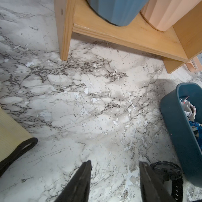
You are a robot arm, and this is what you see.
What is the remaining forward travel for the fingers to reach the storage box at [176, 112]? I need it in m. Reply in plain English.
The forward offset of the storage box at [176, 112] from the gripper's fingertips along the approach axis is 0.162 metres.

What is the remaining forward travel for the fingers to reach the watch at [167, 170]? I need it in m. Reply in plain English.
The forward offset of the watch at [167, 170] from the gripper's fingertips along the approach axis is 0.067 metres.

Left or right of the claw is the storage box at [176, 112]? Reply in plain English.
Compared with the jaws, the storage box at [176, 112] is off to the right.

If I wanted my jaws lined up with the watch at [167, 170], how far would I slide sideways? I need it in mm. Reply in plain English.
The lateral move that lines the hand up with the watch at [167, 170] is 94 millimetres to the right.

